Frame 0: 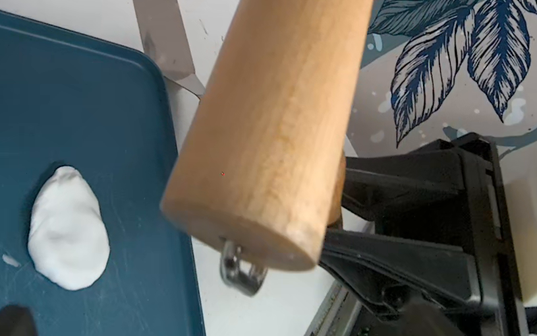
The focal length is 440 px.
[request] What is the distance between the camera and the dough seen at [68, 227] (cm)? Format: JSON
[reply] {"result_cm": 31.9}
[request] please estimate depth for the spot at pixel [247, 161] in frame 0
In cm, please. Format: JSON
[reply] {"result_cm": 10.1}
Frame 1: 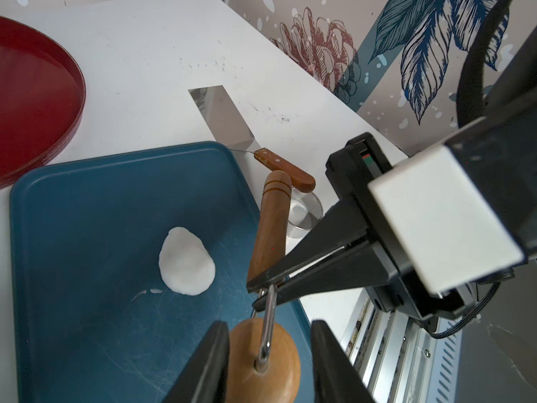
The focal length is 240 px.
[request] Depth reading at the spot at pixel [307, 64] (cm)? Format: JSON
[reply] {"result_cm": 67.5}
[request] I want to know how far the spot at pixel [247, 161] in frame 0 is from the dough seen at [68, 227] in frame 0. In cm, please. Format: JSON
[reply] {"result_cm": 26.1}
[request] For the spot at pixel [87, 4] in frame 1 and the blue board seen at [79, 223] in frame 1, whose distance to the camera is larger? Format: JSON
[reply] {"result": "spot at pixel [87, 4] in frame 1"}
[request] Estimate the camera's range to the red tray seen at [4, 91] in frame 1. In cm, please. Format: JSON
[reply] {"result_cm": 33.6}
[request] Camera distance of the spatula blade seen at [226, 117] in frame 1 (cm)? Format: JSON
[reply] {"result_cm": 44.8}
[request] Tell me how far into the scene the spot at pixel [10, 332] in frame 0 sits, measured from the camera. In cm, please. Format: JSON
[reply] {"result_cm": 8.4}
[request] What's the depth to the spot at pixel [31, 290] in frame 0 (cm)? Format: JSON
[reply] {"result_cm": 30.3}
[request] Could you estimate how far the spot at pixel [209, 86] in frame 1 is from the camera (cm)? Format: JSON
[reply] {"result_cm": 47.3}
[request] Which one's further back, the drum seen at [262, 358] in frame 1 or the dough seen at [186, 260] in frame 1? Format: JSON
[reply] {"result": "dough"}
